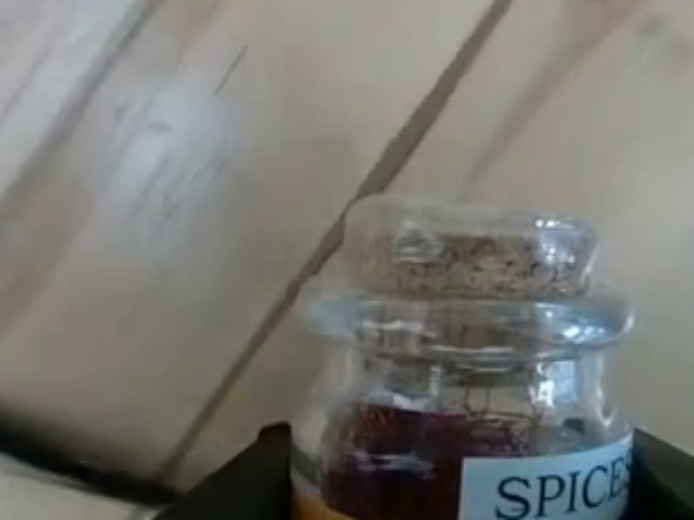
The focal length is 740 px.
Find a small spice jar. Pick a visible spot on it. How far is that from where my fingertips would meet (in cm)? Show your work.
Where the fingertips would meet: pixel (460, 466), depth ≈ 10.9 cm
Small spice jar: pixel (462, 432), depth ≈ 7.6 cm
Forward = object depth - fingertip depth = 7.6 - 10.9 = -3.3 cm
Right of the fingertips ≈ -0.3 cm
Down from the fingertips ≈ -0.9 cm
Distance = sqrt(forward^2 + right^2 + down^2) = sqrt((-3.3)^2 + (-0.3)^2 + (-0.9)^2) = 3.4 cm
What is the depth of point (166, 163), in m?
0.116
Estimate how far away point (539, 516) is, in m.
0.076
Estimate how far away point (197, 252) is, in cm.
12.0
